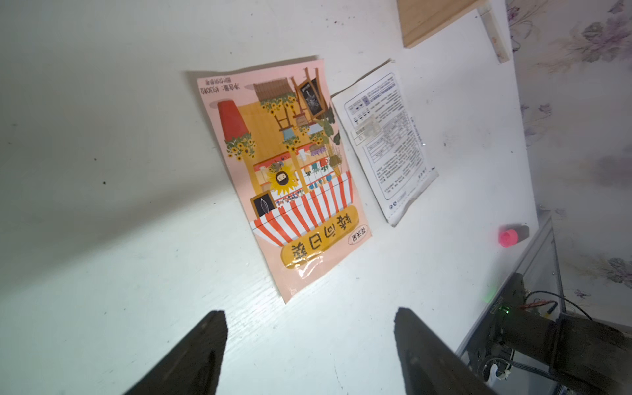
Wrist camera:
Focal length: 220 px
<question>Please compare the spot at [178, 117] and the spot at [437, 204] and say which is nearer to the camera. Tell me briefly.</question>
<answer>The spot at [178, 117] is in front.</answer>
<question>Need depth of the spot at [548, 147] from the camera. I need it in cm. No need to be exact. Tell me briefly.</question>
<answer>Estimated at 50 cm.</answer>
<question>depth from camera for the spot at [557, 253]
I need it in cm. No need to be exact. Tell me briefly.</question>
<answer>Around 56 cm.</answer>
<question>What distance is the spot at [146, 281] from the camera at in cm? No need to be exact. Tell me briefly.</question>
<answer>The spot at [146, 281] sits about 14 cm away.</answer>
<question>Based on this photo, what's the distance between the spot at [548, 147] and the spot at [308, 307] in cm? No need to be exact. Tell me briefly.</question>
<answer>roughly 64 cm</answer>
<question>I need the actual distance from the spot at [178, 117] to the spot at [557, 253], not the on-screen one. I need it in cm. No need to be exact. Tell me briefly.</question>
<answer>The distance is about 85 cm.</answer>
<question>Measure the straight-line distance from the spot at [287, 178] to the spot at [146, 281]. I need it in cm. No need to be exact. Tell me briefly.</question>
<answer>About 12 cm.</answer>
